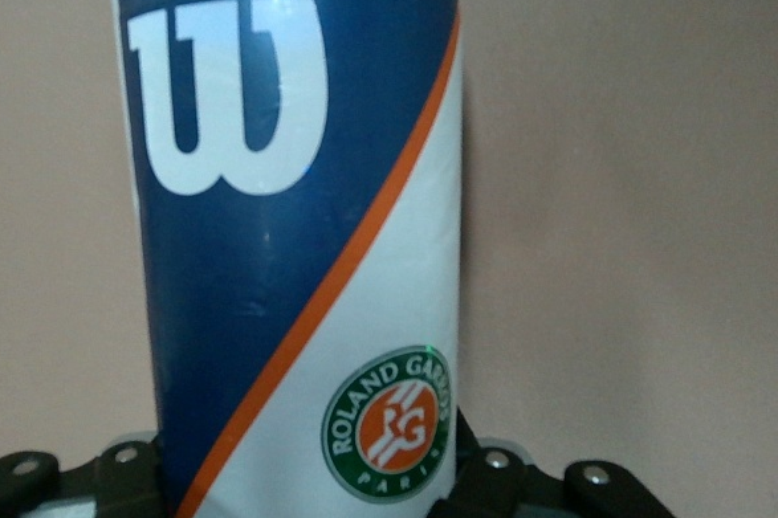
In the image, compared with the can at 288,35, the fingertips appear lower.
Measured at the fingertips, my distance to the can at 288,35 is 12.4 cm.
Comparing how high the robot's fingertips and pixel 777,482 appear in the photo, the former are higher.
